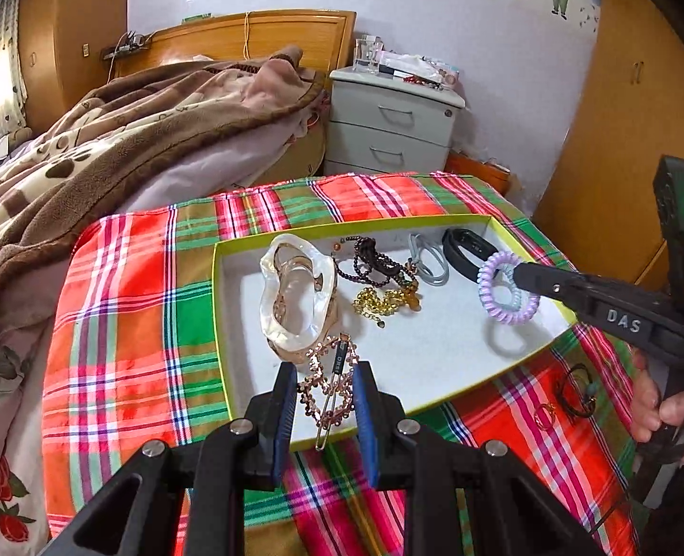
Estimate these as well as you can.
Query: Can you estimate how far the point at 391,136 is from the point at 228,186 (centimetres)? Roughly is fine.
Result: About 54 cm.
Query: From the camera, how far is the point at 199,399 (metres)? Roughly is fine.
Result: About 0.15 m.
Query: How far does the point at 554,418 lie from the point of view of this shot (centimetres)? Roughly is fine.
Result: About 17 cm.
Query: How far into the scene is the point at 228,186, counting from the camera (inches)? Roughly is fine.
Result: About 21 in.
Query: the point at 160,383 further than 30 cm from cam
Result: No.
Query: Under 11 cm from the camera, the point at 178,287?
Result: No.
